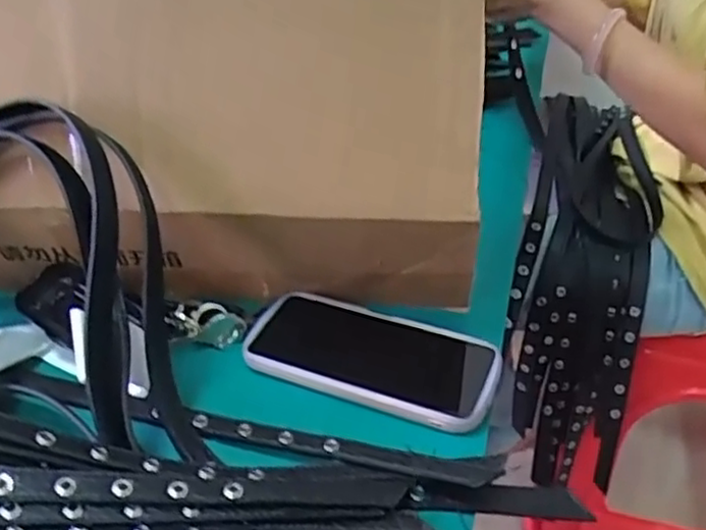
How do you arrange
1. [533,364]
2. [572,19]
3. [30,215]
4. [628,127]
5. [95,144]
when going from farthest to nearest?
[628,127]
[533,364]
[572,19]
[30,215]
[95,144]

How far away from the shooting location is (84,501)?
36.0 centimetres

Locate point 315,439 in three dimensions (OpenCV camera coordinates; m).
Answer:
(-0.023, 0.107, 0.435)

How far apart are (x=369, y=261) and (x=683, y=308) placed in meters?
0.469

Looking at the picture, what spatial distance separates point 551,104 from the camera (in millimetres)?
1234

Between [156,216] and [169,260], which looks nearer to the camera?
[156,216]

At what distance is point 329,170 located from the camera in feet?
2.548

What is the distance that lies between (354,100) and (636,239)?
0.351m

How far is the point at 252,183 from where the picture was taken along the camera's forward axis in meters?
0.813

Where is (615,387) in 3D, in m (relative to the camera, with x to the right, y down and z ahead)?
(0.298, 0.140, 0.825)

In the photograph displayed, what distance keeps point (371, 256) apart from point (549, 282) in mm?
362

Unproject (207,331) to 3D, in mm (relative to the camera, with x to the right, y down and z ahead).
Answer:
(-108, 49, 521)

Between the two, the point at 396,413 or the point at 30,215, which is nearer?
the point at 396,413

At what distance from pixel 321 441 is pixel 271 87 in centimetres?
39.5

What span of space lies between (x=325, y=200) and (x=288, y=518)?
48.3 cm

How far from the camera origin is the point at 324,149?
753 mm

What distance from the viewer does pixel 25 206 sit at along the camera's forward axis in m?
0.509

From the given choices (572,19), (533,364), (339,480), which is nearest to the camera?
(339,480)

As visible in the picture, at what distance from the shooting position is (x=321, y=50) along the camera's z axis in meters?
0.632

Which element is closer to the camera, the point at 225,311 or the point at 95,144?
the point at 95,144

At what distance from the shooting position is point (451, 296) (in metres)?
0.539

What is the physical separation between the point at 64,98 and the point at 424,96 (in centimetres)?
31.0

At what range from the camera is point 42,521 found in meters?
0.350
